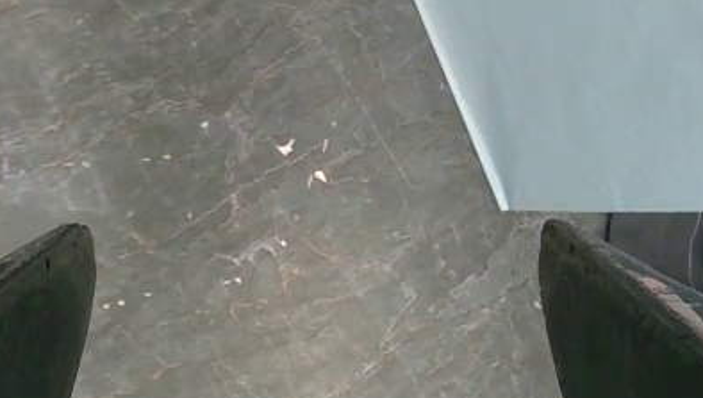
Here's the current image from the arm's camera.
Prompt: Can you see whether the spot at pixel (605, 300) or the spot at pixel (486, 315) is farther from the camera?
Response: the spot at pixel (486, 315)

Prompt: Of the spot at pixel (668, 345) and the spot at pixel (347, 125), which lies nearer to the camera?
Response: the spot at pixel (668, 345)

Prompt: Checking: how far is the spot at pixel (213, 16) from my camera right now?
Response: 40.8 cm

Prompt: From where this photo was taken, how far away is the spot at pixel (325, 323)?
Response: 43.1 cm

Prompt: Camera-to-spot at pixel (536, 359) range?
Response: 48.0 cm

